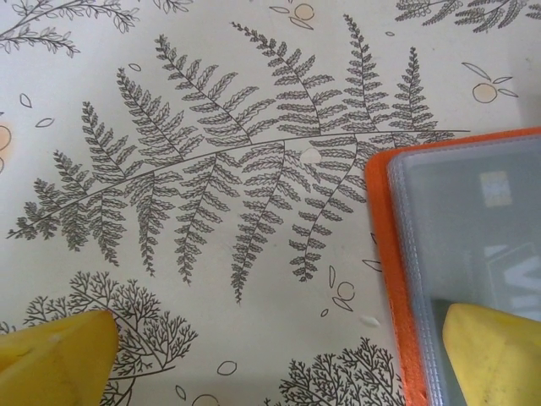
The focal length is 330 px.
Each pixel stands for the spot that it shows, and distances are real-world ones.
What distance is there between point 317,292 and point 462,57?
102 mm

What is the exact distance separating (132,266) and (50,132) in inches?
2.34

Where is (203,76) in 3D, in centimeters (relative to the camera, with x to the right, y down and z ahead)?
(-2.6, -4.7, 12.3)

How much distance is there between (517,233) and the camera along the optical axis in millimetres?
104

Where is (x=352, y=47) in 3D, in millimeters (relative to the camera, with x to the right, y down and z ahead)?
(30, -59, 123)

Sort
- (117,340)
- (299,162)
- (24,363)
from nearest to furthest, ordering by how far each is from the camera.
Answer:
(24,363)
(117,340)
(299,162)

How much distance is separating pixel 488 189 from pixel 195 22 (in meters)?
0.121

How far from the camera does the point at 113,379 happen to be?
0.345 feet

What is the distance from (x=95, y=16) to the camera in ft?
0.421

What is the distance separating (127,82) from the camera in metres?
0.123

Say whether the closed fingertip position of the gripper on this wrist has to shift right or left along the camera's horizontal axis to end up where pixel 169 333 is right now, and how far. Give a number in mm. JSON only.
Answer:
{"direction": "left", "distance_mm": 36}

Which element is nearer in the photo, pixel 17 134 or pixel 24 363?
pixel 24 363

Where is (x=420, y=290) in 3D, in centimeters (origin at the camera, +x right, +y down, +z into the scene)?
(4.7, 2.8, 10.4)

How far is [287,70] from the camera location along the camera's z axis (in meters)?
0.122

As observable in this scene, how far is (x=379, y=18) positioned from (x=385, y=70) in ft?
0.073

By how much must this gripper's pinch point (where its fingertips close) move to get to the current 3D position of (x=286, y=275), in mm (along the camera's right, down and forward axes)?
(3, -11, 16)

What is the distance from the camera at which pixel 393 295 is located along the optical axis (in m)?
0.106

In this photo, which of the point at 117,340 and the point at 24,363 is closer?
the point at 24,363

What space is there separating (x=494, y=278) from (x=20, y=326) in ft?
0.507

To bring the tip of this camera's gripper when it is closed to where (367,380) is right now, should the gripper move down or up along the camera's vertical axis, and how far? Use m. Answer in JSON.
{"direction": "down", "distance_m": 0.021}

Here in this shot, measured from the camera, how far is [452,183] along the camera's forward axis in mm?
106

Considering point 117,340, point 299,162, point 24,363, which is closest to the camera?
point 24,363

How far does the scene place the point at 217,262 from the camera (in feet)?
0.363

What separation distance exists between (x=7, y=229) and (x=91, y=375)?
6.6 cm

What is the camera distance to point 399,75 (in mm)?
121

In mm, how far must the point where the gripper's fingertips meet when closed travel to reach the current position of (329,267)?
26

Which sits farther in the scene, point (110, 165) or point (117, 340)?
point (110, 165)
